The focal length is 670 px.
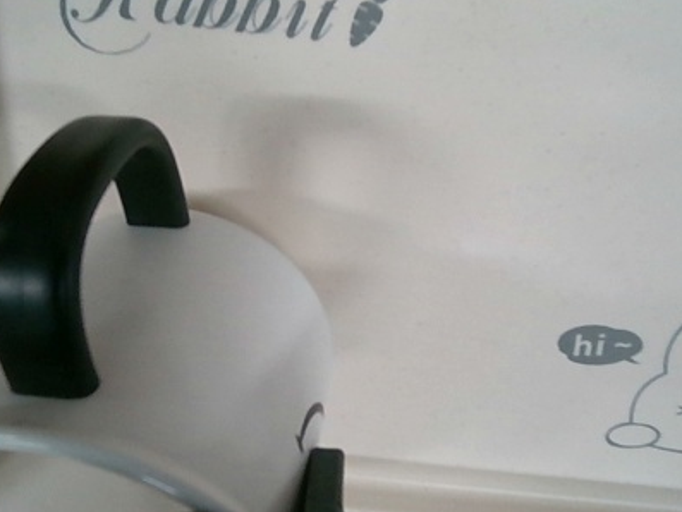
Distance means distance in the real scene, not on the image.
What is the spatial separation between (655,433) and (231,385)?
0.18 meters

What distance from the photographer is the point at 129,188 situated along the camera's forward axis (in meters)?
0.15

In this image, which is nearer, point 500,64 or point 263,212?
point 500,64

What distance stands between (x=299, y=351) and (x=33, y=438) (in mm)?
68

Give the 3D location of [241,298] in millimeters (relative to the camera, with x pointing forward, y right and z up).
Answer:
(154, -23, -10)

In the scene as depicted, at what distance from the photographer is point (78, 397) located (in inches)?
4.52

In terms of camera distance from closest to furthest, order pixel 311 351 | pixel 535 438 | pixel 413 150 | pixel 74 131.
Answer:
pixel 74 131, pixel 311 351, pixel 413 150, pixel 535 438

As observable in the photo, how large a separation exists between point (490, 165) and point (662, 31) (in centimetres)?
5.6

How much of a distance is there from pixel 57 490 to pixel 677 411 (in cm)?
20.3

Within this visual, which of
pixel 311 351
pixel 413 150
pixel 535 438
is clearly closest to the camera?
pixel 311 351

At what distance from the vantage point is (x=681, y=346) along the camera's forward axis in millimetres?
220

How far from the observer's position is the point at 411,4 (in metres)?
0.17

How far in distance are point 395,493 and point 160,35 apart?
0.18 meters

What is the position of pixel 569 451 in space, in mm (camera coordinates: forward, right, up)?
(244, 84, -72)

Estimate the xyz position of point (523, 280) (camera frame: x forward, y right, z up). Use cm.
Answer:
(21.1, 5.8, -0.8)

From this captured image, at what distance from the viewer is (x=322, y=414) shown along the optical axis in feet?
0.57

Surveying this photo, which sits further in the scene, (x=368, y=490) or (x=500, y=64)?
(x=368, y=490)

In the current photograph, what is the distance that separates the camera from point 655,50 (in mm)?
175

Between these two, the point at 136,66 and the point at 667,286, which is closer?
the point at 136,66

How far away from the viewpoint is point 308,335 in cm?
17.0

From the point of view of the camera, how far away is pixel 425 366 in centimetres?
22.8

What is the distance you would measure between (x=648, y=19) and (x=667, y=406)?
0.439ft

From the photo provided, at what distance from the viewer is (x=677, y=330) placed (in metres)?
0.22
